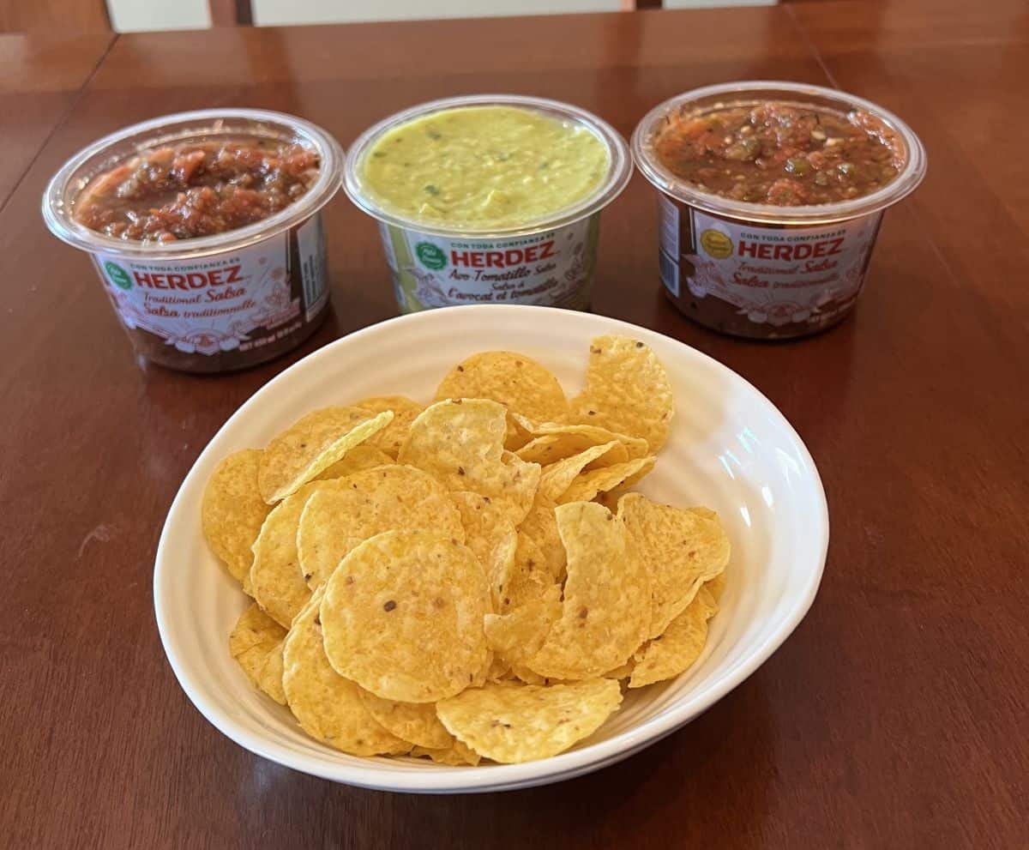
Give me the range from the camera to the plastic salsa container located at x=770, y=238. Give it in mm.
About 537 mm.
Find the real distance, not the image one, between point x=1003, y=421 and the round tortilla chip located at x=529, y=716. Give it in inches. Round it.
Roughly 9 in.
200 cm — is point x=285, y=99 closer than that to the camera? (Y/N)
Y
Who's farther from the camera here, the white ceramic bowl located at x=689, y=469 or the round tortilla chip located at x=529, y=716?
The white ceramic bowl.
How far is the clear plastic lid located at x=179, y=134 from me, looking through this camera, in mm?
The camera is 606 mm from the clear plastic lid located at x=179, y=134.
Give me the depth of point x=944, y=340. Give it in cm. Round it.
About 57 cm.
